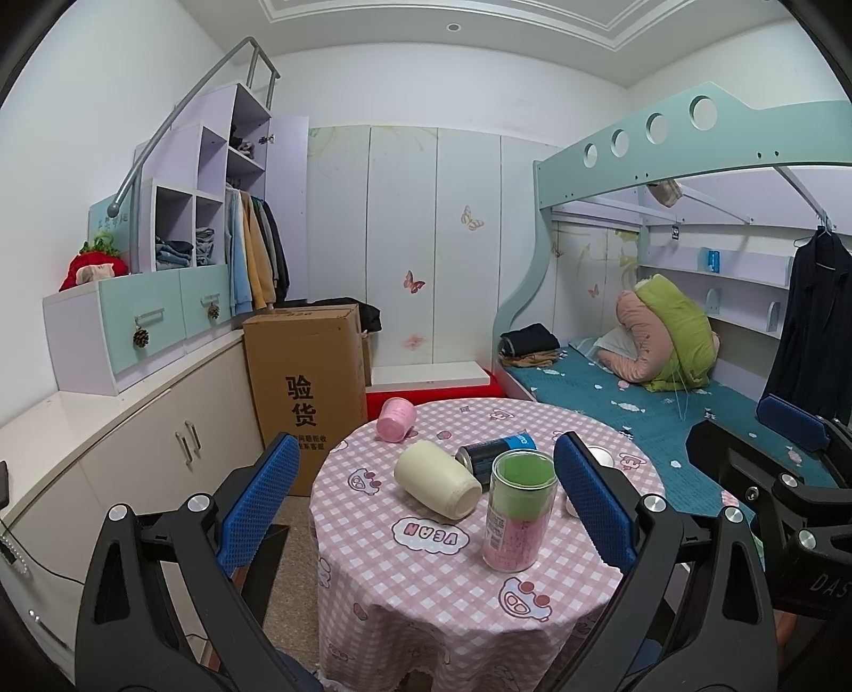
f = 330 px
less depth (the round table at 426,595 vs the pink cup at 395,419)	round table
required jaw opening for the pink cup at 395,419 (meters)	0.065
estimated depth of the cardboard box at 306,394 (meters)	1.206
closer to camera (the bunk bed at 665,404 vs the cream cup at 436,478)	cream cup
